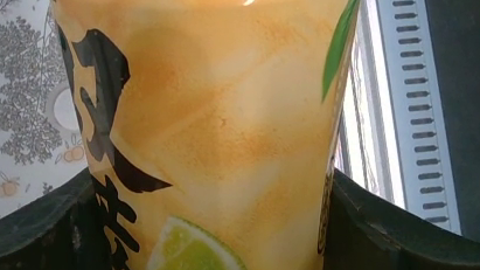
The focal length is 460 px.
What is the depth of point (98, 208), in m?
0.10
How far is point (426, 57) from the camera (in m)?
0.38
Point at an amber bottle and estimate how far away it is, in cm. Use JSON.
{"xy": [207, 127], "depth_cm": 7.2}
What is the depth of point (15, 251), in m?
0.07
